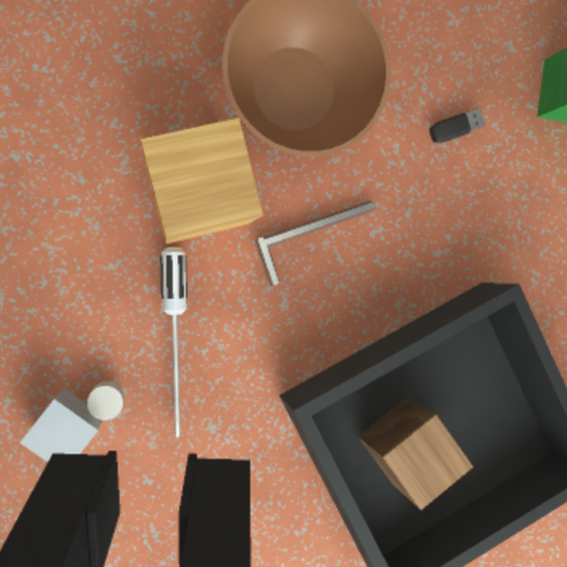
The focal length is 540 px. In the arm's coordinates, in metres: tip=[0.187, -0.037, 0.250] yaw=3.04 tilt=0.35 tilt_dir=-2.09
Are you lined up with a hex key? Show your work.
Hex key: at (304, 230)
Where the gripper would land: (158, 339)
Gap right in the picture ≈ 0.092 m
Gap up in the picture ≈ 0.073 m
Picture right, in the arm's axes = (cos(yaw), sin(yaw)) = (cos(3.04), sin(3.04)) = (-0.995, 0.101)
Picture up, in the arm's axes = (-sin(yaw), cos(yaw)) = (-0.101, -0.995)
Move = gap right * picture right + gap up * picture up = 0.092 * (-0.995, 0.101) + 0.073 * (-0.101, -0.995) = (-0.099, -0.063) m
Goal = tip + move = (0.187, -0.037) + (-0.099, -0.063) = (0.088, -0.100) m
Length of the move = sqrt((-0.099)^2 + (-0.063)^2) = 0.117 m
Lined up (within 0.02 m)? 0.117 >= 0.02, so no
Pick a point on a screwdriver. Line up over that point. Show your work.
Screwdriver: at (175, 307)
Where the gripper would land: (158, 339)
Gap right in the picture ≈ 0.010 m
Gap up in the picture ≈ 0.021 m
Picture right, in the arm's axes = (cos(yaw), sin(yaw)) = (cos(3.04), sin(3.04)) = (-0.995, 0.101)
Picture up, in the arm's axes = (-sin(yaw), cos(yaw)) = (-0.101, -0.995)
Move = gap right * picture right + gap up * picture up = 0.010 * (-0.995, 0.101) + 0.021 * (-0.101, -0.995) = (-0.012, -0.020) m
Goal = tip + move = (0.187, -0.037) + (-0.012, -0.020) = (0.175, -0.057) m
Length of the move = sqrt((-0.012)^2 + (-0.020)^2) = 0.023 m
Lined up to begin with (within 0.02 m)? 0.023 >= 0.02, so no
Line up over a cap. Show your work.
Cap: at (105, 401)
Where the gripper would land: (158, 339)
Gap right in the picture ≈ -0.030 m
Gap up in the picture ≈ -0.036 m
Picture right, in the arm's axes = (cos(yaw), sin(yaw)) = (cos(3.04), sin(3.04)) = (-0.995, 0.101)
Picture up, in the arm's axes = (-sin(yaw), cos(yaw)) = (-0.101, -0.995)
Move = gap right * picture right + gap up * picture up = -0.030 * (-0.995, 0.101) + (-0.036) * (-0.101, -0.995) = (0.033, 0.033) m
Goal = tip + move = (0.187, -0.037) + (0.033, 0.033) = (0.220, -0.004) m
Length of the move = sqrt(0.033^2 + 0.033^2) = 0.047 m
Lined up to begin with (within 0.02 m)? 0.047 >= 0.02, so no
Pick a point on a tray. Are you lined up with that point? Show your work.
Tray: at (483, 411)
Where the gripper would land: (158, 339)
Gap right in the picture ≈ 0.226 m
Gap up in the picture ≈ -0.047 m
Picture right, in the arm's axes = (cos(yaw), sin(yaw)) = (cos(3.04), sin(3.04)) = (-0.995, 0.101)
Picture up, in the arm's axes = (-sin(yaw), cos(yaw)) = (-0.101, -0.995)
Move = gap right * picture right + gap up * picture up = 0.226 * (-0.995, 0.101) + (-0.047) * (-0.101, -0.995) = (-0.220, 0.070) m
Goal = tip + move = (0.187, -0.037) + (-0.220, 0.070) = (-0.033, 0.033) m
Length of the move = sqrt((-0.220)^2 + 0.070^2) = 0.231 m
Lined up (within 0.02 m)? 0.231 >= 0.02, so no
